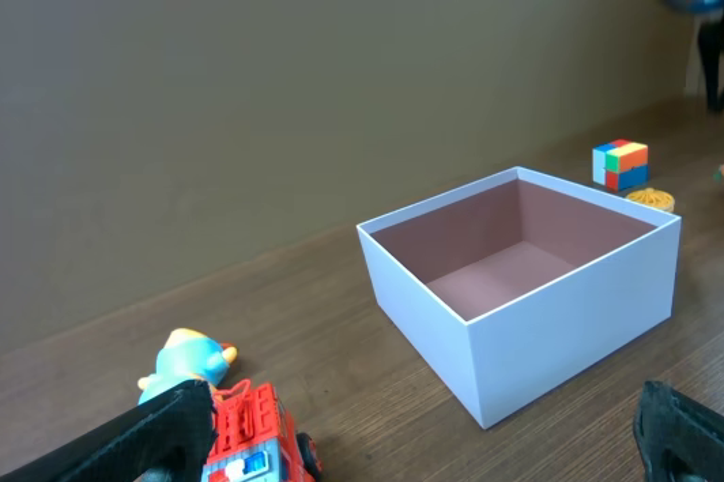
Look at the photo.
- If a perception system reported the wheel's side relative to the gripper in the camera view with left and right swapped by a bug, which side would it report, left or right?
A: left
B: right
- B: right
- On a round trip from its current spot to the wheel and back, does the gripper's return leg head left in the camera view?
A: no
B: yes
- A: no
- Pushing it away from the image centre, which direction does the box seen at (523, 264) go: left or right?
A: right
B: left
- A: right
